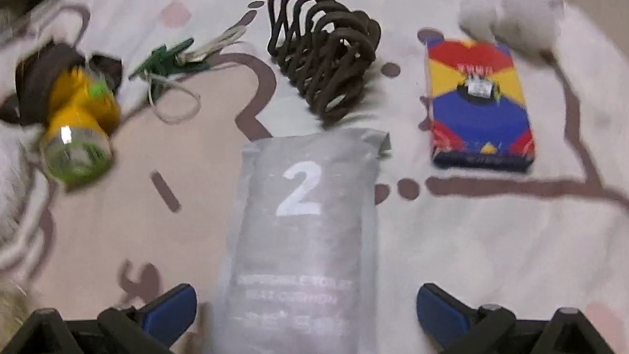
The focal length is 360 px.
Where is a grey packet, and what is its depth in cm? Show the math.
Pixel: (302, 250)
Edge pixels: (227, 257), (376, 262)
Apparent size = sqrt((376 - 227)**2 + (262 - 257)**2) = 149 px
Real size ~ 7.3 cm
Distance = focal length * real size / apparent size = 360 * 7.3 / 149 = 17.6 cm
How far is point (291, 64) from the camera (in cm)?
22.4
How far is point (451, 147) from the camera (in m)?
0.175
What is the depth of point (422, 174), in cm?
18.4
